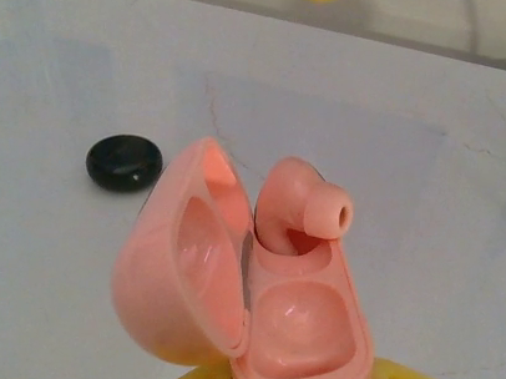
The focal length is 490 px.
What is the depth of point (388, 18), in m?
0.619
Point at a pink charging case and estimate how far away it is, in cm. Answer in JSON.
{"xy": [295, 333], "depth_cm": 8.1}
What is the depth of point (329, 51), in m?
0.538
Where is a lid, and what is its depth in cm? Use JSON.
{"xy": [177, 277], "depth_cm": 6.0}
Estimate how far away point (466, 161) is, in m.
0.402
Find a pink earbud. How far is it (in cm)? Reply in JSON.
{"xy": [299, 202], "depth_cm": 10.0}
